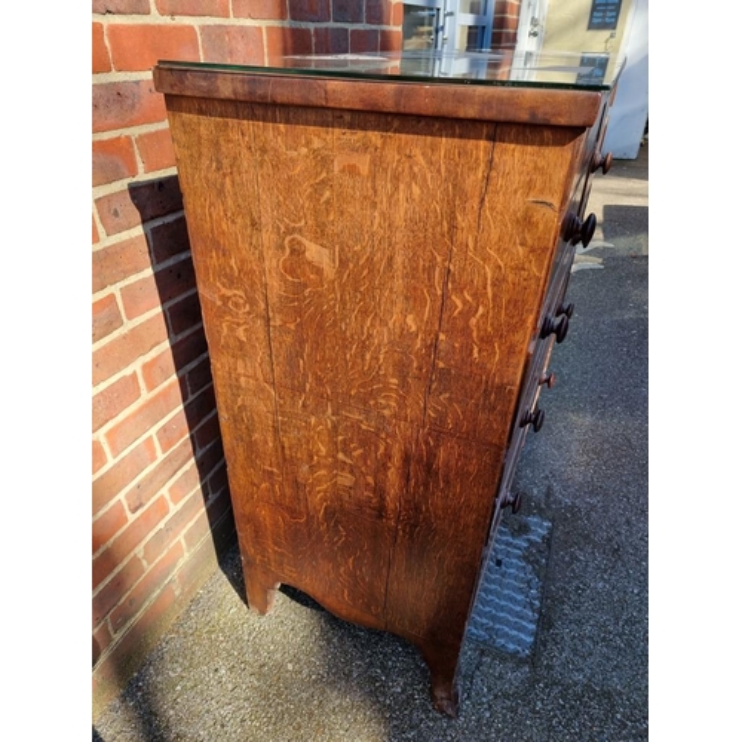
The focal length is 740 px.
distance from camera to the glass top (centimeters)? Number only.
101.2

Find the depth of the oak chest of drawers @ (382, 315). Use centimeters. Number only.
94.2

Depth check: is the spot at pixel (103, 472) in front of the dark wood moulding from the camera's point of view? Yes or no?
No

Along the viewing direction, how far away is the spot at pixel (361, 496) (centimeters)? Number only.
113.6

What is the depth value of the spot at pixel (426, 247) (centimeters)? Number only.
87.3

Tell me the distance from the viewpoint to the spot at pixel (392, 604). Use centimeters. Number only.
124.7

